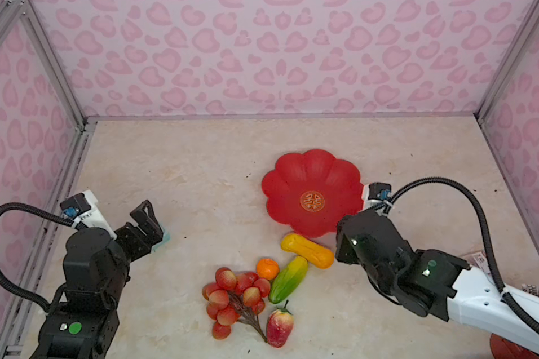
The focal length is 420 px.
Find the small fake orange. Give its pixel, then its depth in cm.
(267, 268), 89.1 cm
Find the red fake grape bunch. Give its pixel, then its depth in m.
(236, 297), 0.856 m
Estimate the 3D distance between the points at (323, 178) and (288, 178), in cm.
9.0
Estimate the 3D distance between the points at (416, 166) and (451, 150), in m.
0.124
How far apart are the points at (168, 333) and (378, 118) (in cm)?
80.9
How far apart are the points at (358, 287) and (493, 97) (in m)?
0.696
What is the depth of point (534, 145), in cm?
106.5
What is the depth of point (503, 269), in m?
0.927
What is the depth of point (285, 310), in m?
0.844
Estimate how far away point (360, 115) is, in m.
1.259
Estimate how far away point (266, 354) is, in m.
0.824
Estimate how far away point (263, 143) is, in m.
1.180
